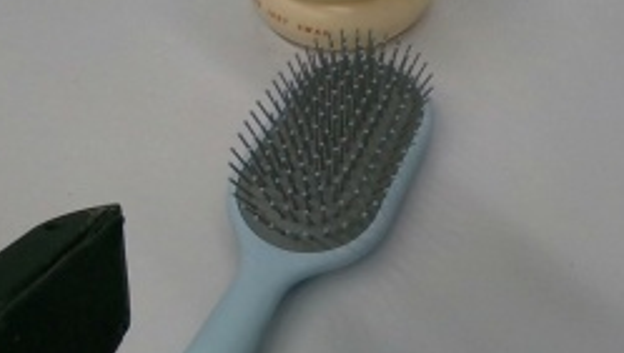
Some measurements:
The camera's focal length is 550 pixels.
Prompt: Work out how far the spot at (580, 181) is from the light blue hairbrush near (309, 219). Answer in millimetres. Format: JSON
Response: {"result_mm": 127}

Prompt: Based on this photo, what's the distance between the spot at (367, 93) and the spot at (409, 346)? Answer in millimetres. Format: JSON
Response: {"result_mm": 112}

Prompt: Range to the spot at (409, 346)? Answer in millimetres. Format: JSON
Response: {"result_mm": 207}

